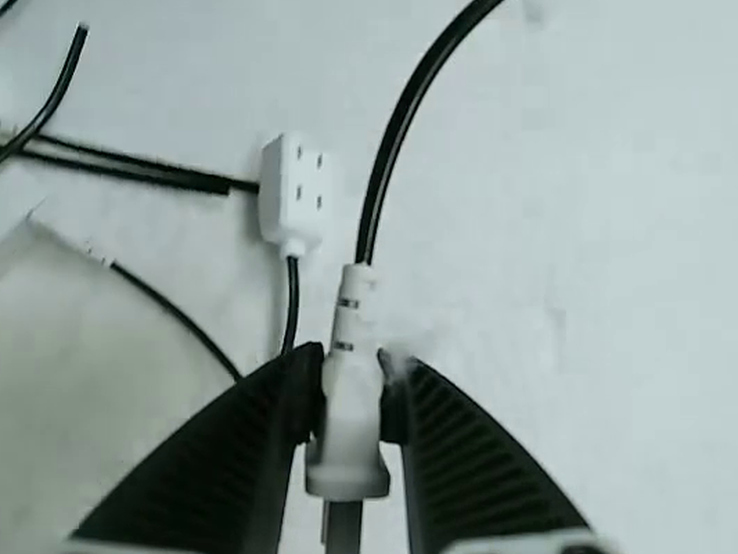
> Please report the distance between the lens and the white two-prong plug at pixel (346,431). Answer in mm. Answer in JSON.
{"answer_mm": 121}
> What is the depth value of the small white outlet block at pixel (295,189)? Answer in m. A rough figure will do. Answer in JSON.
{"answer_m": 0.28}
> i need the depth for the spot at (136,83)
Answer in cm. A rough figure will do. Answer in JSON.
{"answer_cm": 33}
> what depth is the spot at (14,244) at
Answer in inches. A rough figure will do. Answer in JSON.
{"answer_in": 11}
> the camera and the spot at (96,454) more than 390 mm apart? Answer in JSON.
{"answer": false}
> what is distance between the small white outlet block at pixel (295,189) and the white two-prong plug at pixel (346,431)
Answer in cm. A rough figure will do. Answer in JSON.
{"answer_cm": 17}
